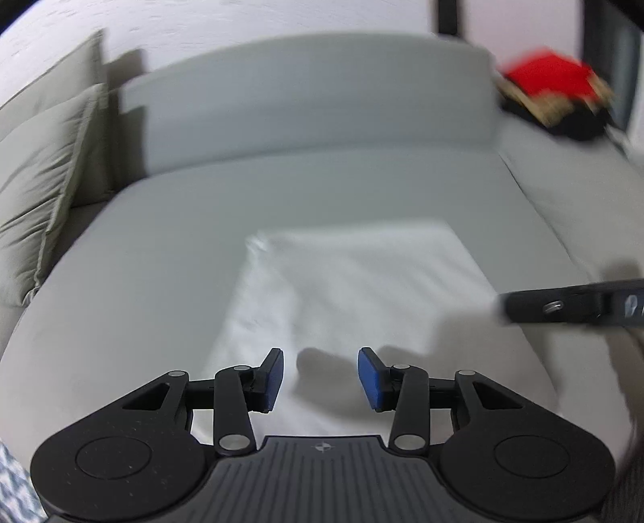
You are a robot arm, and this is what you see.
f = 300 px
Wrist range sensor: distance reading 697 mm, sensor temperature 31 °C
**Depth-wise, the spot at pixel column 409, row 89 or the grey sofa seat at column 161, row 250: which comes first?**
the grey sofa seat at column 161, row 250

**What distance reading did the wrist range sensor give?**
697 mm

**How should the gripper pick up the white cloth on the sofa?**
Pinch an edge and lift gently.

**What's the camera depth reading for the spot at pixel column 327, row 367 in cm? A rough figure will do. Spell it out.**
twenty-one centimetres

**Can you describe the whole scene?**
A grey sofa stands against a white wall, with grey cushions on the left and a white cloth spread on the seat. A red, gold and black item sits at the far right of the sofa. A black gripper fills the bottom of the view, and another dark device reaches in from the right.

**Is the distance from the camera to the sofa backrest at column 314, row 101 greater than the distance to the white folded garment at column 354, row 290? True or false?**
true

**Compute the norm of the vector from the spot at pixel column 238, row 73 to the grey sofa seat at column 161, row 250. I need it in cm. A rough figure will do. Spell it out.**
forty centimetres

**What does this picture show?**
A black gripper with two blue-tipped fingers is in front of a grey sofa with a white cloth lying on its seat.

